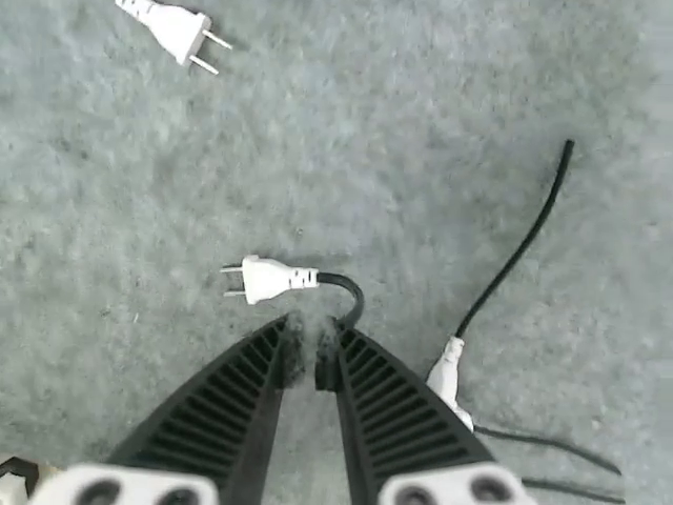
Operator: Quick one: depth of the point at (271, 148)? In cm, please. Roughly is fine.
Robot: 25cm
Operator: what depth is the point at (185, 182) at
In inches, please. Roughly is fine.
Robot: 10in
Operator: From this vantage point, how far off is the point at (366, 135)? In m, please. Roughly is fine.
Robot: 0.25m
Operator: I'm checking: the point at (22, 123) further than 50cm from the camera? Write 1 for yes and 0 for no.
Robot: 0
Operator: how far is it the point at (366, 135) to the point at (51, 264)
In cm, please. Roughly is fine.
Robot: 17cm
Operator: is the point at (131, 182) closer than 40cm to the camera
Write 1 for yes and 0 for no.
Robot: 1
